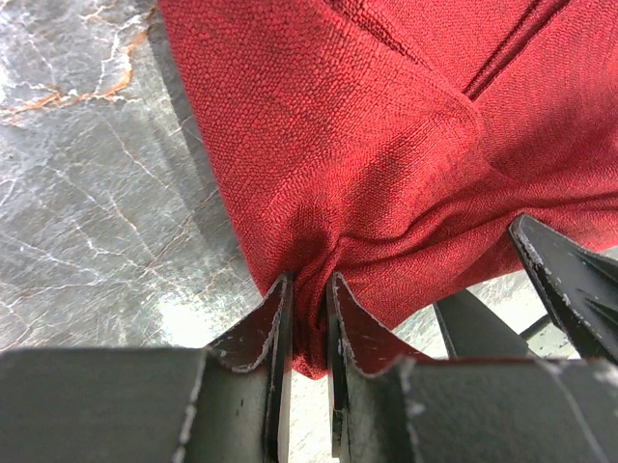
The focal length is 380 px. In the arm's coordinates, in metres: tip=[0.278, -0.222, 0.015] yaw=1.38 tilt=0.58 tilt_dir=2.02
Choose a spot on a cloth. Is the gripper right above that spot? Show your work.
Cloth: pixel (380, 134)
Going straight down, the gripper lands at: (310, 280)
Error right in the picture ≈ 0.028 m
Error up in the picture ≈ 0.054 m
Picture right, in the arm's axes = (cos(yaw), sin(yaw)) = (cos(1.38), sin(1.38)) = (0.190, 0.982)
Picture up, in the arm's axes = (-sin(yaw), cos(yaw)) = (-0.982, 0.190)
Move = error right × picture right + error up × picture up = 0.028 × (0.190, 0.982) + 0.054 × (-0.982, 0.190) = (-0.048, 0.038) m
Target = tip + move = (0.278, -0.222) + (-0.048, 0.038) = (0.230, -0.184) m
Distance to move = √((-0.048)² + 0.038²) = 0.061 m
Lined up (within 0.02 m)? 0.061 ≥ 0.02, so no
